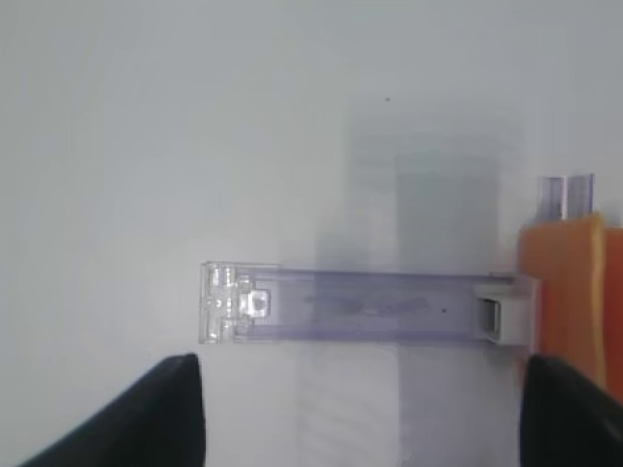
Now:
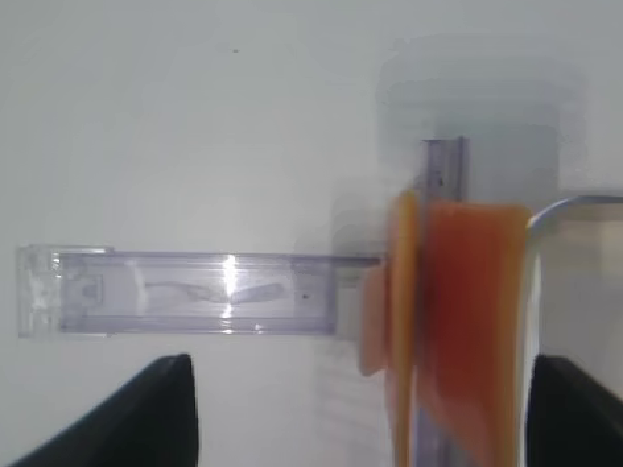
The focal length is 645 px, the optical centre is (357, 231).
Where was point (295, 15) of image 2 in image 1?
[445, 72]
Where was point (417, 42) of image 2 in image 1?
[546, 98]
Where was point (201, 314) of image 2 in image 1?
[358, 325]
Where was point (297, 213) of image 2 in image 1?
[442, 238]
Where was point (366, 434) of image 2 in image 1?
[496, 432]
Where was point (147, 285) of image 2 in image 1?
[309, 298]
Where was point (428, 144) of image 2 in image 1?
[549, 181]
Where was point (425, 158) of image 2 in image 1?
[547, 194]
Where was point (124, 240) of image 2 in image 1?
[293, 259]
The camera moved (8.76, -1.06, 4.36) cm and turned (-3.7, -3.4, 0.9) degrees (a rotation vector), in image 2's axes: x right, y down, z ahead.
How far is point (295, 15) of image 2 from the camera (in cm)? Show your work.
Match in image 1: (445, 72)
Lens distortion: small
Without the rotation = (445, 72) rotated by (3.7, 3.4, -0.9) degrees = (483, 23)
Shift in x = 483 - 295 = 188 px
Pixels from centre = 483 - 357 = 126 px
Depth = (focal length × move right - pixels from centre × move ahead) / shift = (645 × 8.76 - 126 × 4.36) / 188 = (5650.2 - 549.36) / 188 = 5100.84 / 188 = 27.1 cm
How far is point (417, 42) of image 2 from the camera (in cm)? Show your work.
Match in image 1: (546, 98)
Lens distortion: small
Without the rotation = (546, 98) rotated by (3.7, 3.4, -0.9) degrees = (589, 47)
Shift in x = 589 - 417 = 172 px
Pixels from centre = 589 - 357 = 232 px
Depth = (focal length × move right - pixels from centre × move ahead) / shift = (645 × 8.76 - 232 × 4.36) / 172 = (5650.2 - 1011.52) / 172 = 4638.68 / 172 = 27.0 cm
